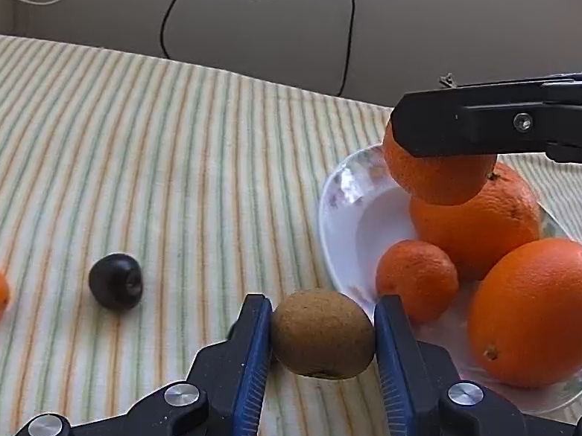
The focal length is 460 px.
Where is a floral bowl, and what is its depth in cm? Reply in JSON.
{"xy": [354, 202], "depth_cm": 23.9}
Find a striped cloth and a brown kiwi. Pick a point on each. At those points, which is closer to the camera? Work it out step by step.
Striped cloth: at (33, 158), depth ≈ 21.6 cm
Brown kiwi: at (322, 333), depth ≈ 10.7 cm
Compare the depths: 10.7 < 21.6
Closer to the camera: brown kiwi
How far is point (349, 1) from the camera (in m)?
0.498
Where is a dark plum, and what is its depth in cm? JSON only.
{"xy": [116, 280], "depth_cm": 17.0}
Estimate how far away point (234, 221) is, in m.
0.234
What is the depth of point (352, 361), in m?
0.107
